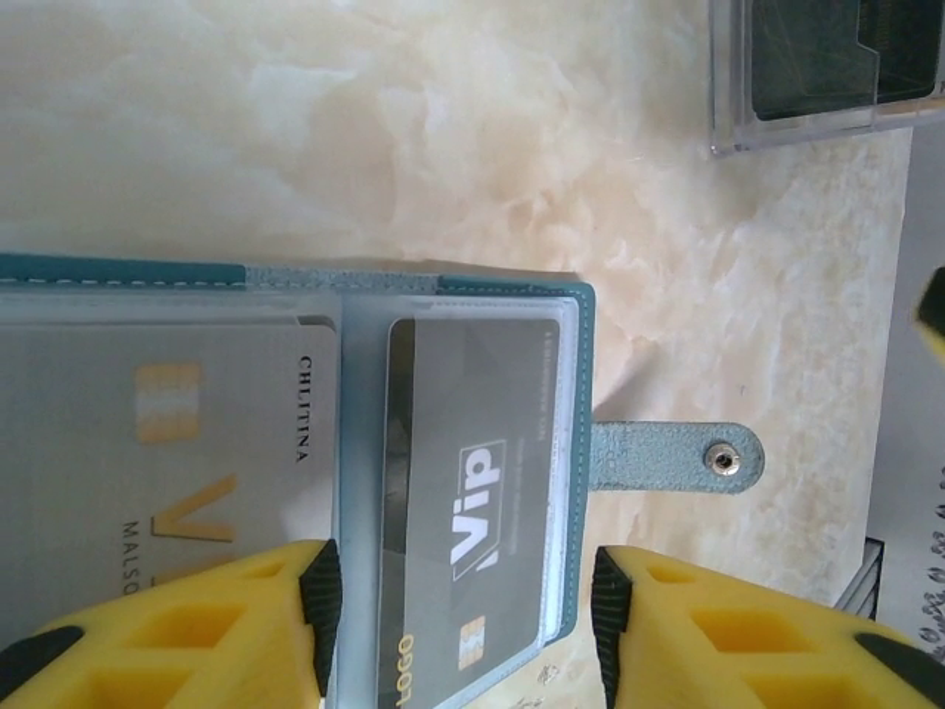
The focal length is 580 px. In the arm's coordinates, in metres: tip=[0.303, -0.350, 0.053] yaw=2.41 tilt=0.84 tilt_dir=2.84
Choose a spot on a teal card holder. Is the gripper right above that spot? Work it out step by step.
Teal card holder: pixel (578, 370)
Spot straight below the gripper: (377, 526)
Offset right in the image: about 0.068 m
Offset up in the image: about 0.023 m
Image right, in the arm's axes = (cos(yaw), sin(yaw)) = (cos(2.41), sin(2.41)) = (-0.744, 0.668)
Image up, in the arm's axes = (-sin(yaw), cos(yaw)) = (-0.668, -0.744)
Move = offset right * image right + offset up * image up = 0.068 * (-0.744, 0.668) + 0.023 * (-0.668, -0.744) = (-0.066, 0.028) m
New position = tip + move = (0.303, -0.350) + (-0.066, 0.028) = (0.237, -0.322) m
Distance to move = sqrt((-0.066)^2 + 0.028^2) = 0.072 m
Lined up (within 0.02 m)? 0.072 >= 0.02, so no
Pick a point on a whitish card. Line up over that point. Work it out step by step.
Whitish card: pixel (161, 443)
Spot straight below the gripper: (377, 526)
Offset right in the image: about -0.037 m
Offset up in the image: about 0.023 m
Image right, in the arm's axes = (cos(yaw), sin(yaw)) = (cos(2.41), sin(2.41)) = (-0.744, 0.668)
Image up, in the arm's axes = (-sin(yaw), cos(yaw)) = (-0.668, -0.744)
Move = offset right * image right + offset up * image up = -0.037 * (-0.744, 0.668) + 0.023 * (-0.668, -0.744) = (0.012, -0.042) m
New position = tip + move = (0.303, -0.350) + (0.012, -0.042) = (0.315, -0.392) m
Distance to move = sqrt(0.012^2 + (-0.042)^2) = 0.044 m
Lined up to begin with (within 0.02 m)? 0.044 >= 0.02, so no
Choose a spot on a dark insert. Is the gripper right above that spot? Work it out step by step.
Dark insert: pixel (827, 67)
Spot straight below the gripper: (377, 526)
Offset right in the image: about 0.171 m
Offset up in the image: about 0.118 m
Image right, in the arm's axes = (cos(yaw), sin(yaw)) = (cos(2.41), sin(2.41)) = (-0.744, 0.668)
Image up, in the arm's axes = (-sin(yaw), cos(yaw)) = (-0.668, -0.744)
Move = offset right * image right + offset up * image up = 0.171 * (-0.744, 0.668) + 0.118 * (-0.668, -0.744) = (-0.206, 0.026) m
New position = tip + move = (0.303, -0.350) + (-0.206, 0.026) = (0.097, -0.324) m
Distance to move = sqrt((-0.206)^2 + 0.026^2) = 0.208 m
Lined up (within 0.02 m)? 0.208 >= 0.02, so no
